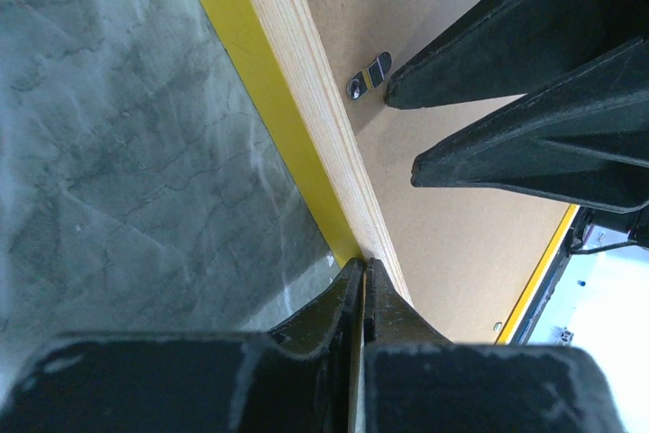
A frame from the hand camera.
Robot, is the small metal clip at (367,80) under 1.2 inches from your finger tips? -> no
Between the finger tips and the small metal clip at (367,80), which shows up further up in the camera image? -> the small metal clip at (367,80)
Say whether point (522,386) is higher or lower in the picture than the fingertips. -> lower
